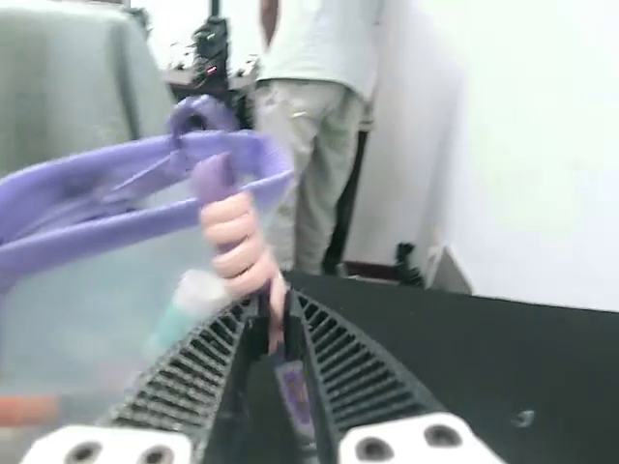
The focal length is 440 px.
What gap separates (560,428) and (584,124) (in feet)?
2.244

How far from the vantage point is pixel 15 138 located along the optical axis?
487mm

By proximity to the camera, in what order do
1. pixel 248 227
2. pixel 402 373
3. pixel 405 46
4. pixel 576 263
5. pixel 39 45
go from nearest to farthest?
pixel 402 373, pixel 248 227, pixel 39 45, pixel 576 263, pixel 405 46

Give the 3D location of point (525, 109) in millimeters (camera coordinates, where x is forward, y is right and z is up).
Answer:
(1025, 517, 275)

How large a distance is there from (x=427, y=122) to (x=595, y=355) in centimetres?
138.9

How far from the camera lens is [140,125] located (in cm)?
53.3

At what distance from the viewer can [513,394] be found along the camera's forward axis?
333mm

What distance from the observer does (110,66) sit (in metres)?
0.512

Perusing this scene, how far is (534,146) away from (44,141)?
93.2 cm

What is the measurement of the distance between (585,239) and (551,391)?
1.756 ft

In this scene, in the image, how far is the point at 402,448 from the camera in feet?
0.241

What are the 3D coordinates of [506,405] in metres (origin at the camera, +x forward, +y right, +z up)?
(0.322, 0.149, -0.130)

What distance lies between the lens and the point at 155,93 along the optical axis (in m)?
0.532

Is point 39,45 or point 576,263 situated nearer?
point 39,45

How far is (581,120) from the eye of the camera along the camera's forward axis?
81.6 centimetres

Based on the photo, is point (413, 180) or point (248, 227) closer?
point (248, 227)

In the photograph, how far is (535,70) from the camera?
100.0 centimetres

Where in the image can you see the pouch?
(98, 242)
